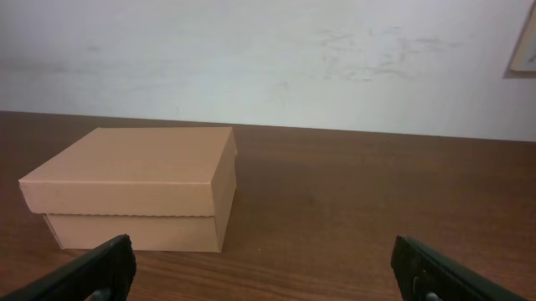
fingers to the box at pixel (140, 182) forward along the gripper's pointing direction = 0.154 m.
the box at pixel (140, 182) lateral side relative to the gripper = Left.
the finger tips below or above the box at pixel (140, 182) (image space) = Below.
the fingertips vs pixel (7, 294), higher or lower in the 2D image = Higher.
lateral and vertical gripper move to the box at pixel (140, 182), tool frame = Left: 0.123 m and down: 0.068 m.
